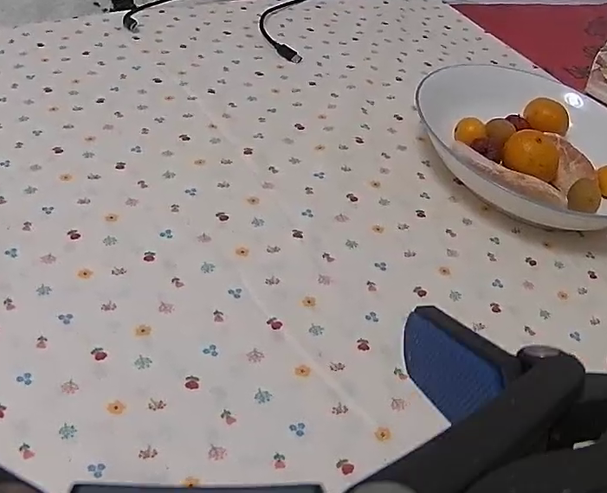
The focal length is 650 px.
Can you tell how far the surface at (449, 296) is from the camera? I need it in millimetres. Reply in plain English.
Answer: The distance from the camera to the surface at (449, 296) comes out to 366 mm.
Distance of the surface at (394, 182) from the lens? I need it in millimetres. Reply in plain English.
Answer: In this image, the depth of the surface at (394, 182) is roughly 440 mm.
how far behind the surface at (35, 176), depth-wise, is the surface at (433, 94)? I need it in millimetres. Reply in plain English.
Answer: From the viewpoint, the surface at (433, 94) is farther than the surface at (35, 176) by approximately 102 mm.
